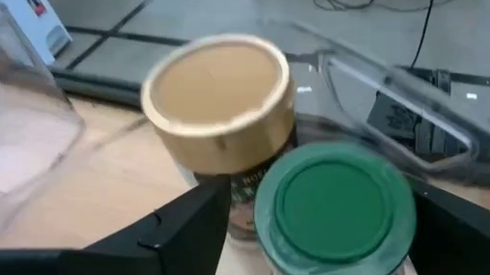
To keep the green-lidded jar at 333,217 in the shot while discarding one half, left or right, which half goes? Left
Sorting the green-lidded jar at 333,217 and the tan-lidded jar at 221,92 by pixel row counted from the top, largest first, which ends up first in the list: the tan-lidded jar at 221,92 or the green-lidded jar at 333,217? The green-lidded jar
If the camera swivels sideways, in which direction, left or right, does the green-lidded jar at 333,217 get centred before it is lost? Right
